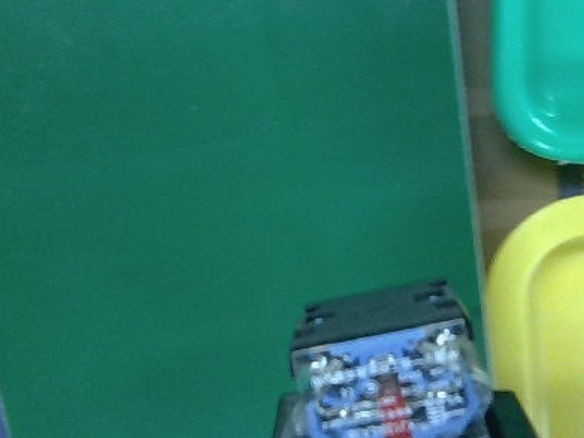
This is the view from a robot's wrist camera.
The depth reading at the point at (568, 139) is 230 mm.
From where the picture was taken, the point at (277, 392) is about 213 mm away.
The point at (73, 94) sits 199 mm from the camera.
